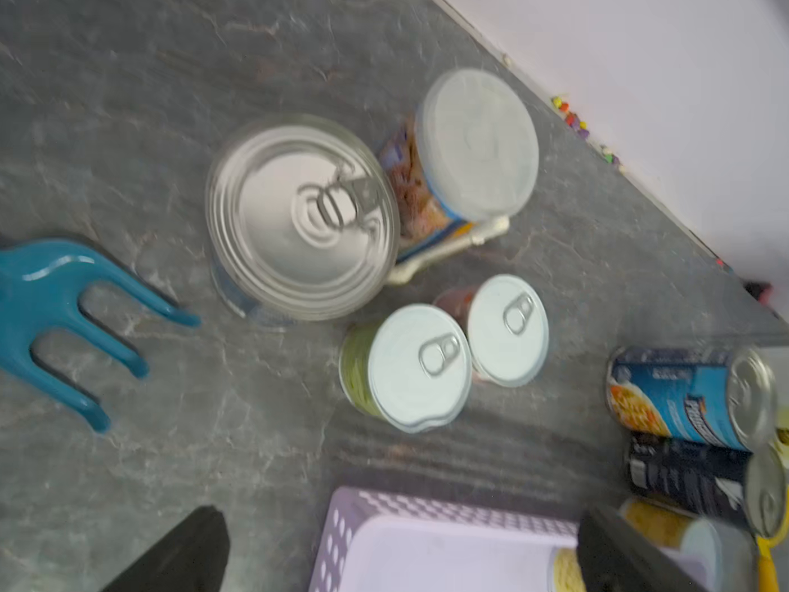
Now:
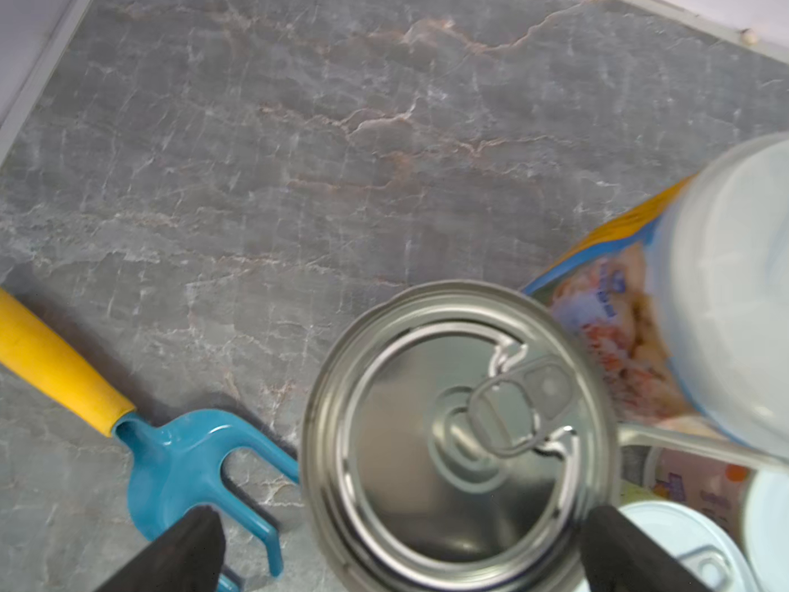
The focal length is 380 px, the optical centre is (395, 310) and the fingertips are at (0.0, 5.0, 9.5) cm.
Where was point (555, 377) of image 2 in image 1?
[370, 188]
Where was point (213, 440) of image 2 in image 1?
[66, 270]
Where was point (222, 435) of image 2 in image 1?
[76, 266]
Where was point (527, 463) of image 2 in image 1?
[351, 235]
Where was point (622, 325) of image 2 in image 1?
[405, 162]
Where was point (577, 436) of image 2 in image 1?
[380, 222]
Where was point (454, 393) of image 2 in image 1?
[309, 188]
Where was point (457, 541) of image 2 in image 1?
[309, 272]
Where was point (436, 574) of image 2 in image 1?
[296, 288]
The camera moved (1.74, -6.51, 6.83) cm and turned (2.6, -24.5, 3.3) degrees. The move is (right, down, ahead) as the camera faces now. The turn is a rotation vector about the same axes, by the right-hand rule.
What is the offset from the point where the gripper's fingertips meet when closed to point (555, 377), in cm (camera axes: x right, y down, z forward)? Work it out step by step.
Same point in image 1: (370, 188)
Lens distortion: small, but non-square pixels can throw off triangulation
Depth by eye ≈ 10.5 cm
Right of the camera ≈ 4.4 cm
Down from the camera ≈ 1.7 cm
Offset = (right, down, depth) − fingertips = (4.4, 1.7, 10.5) − (0.0, 5.0, 9.5) = (4.4, -3.3, 1.0) cm
Would closing now pinch that exact spot? no
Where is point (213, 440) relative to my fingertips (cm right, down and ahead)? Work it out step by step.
Same point in image 1: (66, 270)
Lens distortion: small, but non-square pixels can throw off triangulation
Depth by eye ≈ 19.7 cm
Right of the camera ≈ -9.5 cm
Down from the camera ≈ 6.3 cm
Offset = (right, down, depth) − fingertips = (-9.5, 6.3, 19.7) − (0.0, 5.0, 9.5) = (-9.5, 1.3, 10.2) cm
Would closing now pinch that exact spot? no
